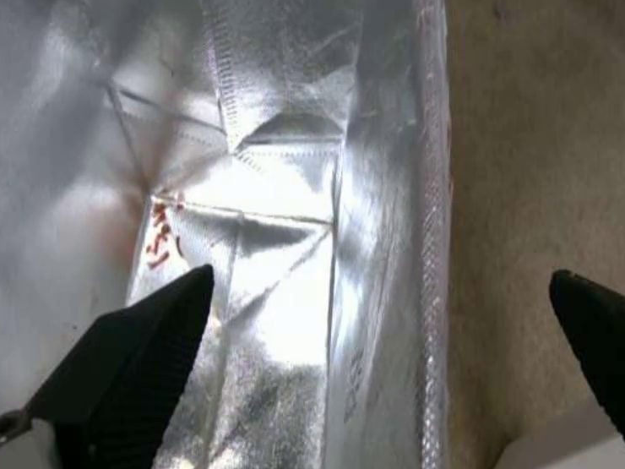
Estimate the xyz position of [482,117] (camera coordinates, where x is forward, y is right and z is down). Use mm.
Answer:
(513, 218, -112)

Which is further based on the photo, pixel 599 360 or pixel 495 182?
pixel 495 182

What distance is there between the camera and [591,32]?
1.978 feet

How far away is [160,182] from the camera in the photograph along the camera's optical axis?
41.4 cm

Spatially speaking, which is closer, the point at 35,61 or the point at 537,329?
the point at 35,61

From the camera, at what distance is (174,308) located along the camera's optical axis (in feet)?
0.308

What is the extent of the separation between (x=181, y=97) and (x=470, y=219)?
304 mm

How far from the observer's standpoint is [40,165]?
299 millimetres

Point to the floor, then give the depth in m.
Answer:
(581,124), 0.523 m

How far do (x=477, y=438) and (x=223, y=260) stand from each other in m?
0.262

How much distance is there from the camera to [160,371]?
0.282 ft

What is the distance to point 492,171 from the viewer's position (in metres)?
0.474

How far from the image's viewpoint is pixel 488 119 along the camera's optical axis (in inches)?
20.18

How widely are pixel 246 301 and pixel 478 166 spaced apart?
0.296 meters

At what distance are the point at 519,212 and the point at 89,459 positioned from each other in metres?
0.474

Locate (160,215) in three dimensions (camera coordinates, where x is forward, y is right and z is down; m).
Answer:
(0.412, -0.147, -0.013)

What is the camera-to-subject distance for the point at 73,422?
0.065 m

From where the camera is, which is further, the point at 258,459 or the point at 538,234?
the point at 538,234
